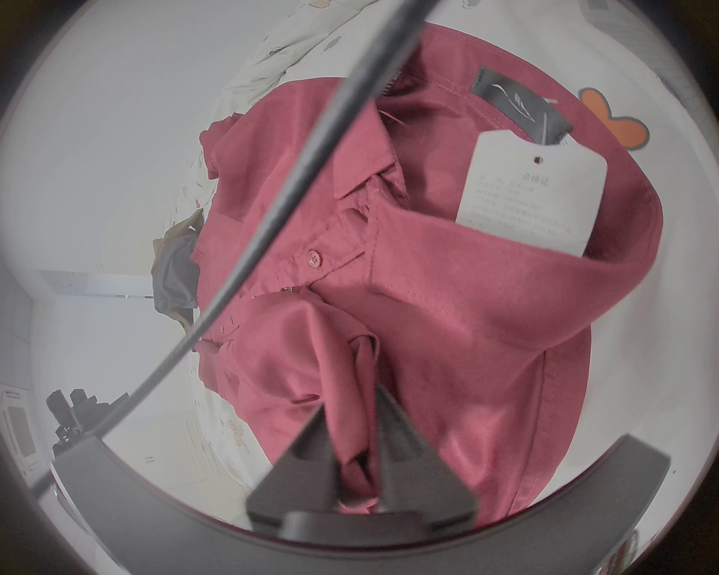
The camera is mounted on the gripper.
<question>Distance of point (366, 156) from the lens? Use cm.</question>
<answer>8.1 centimeters</answer>
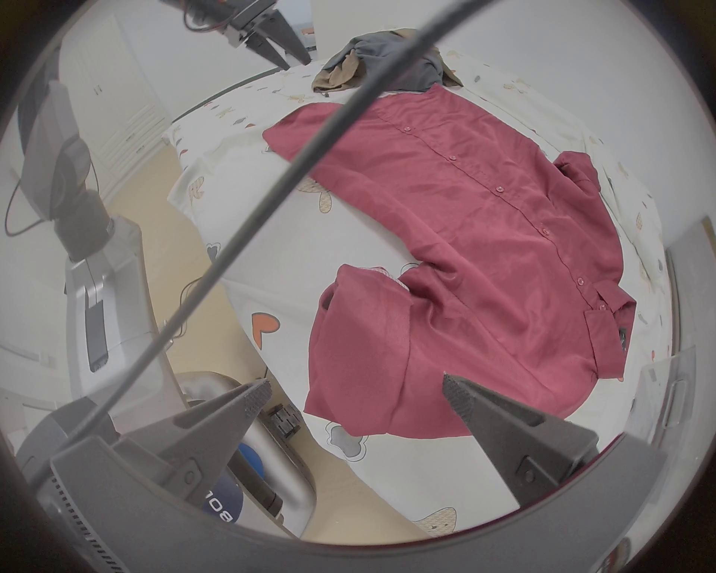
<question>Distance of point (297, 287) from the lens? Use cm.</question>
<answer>19.5 centimeters</answer>
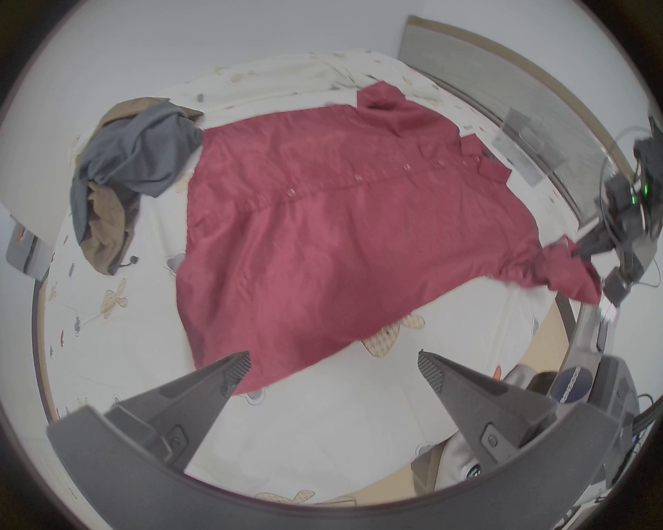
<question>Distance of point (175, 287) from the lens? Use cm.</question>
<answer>18.5 centimeters</answer>
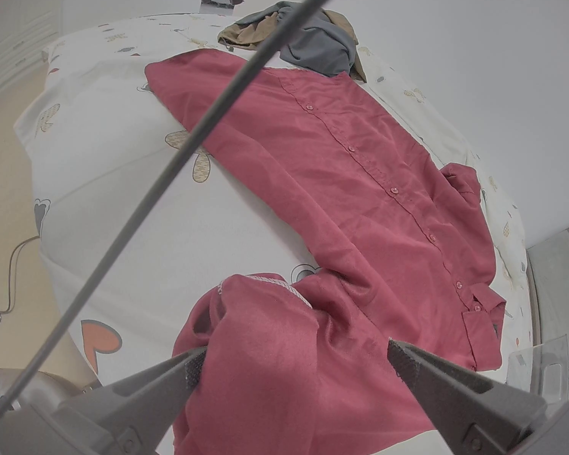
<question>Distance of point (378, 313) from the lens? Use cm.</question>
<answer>13.1 centimeters</answer>
